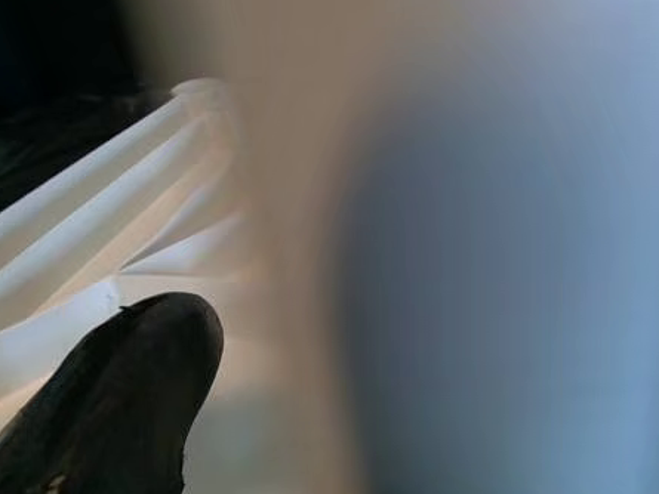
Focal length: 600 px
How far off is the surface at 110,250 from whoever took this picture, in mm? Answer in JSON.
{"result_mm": 372}
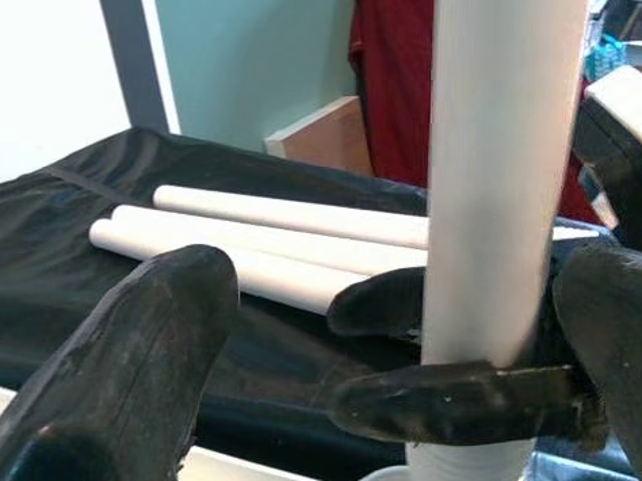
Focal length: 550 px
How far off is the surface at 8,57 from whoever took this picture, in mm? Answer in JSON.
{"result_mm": 610}
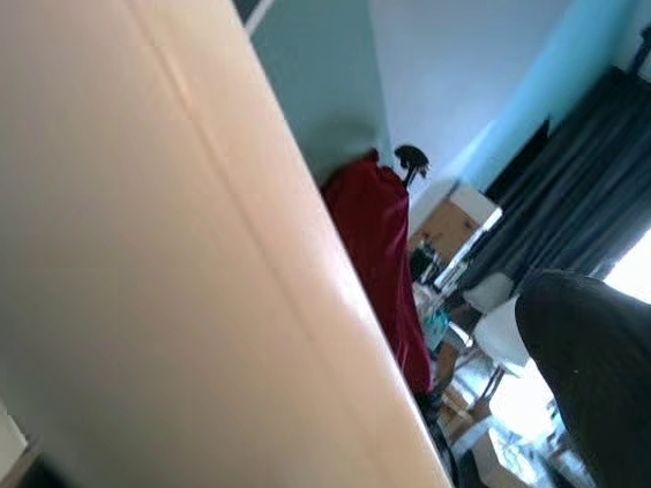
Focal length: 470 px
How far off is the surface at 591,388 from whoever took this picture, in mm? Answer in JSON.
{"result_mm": 72}
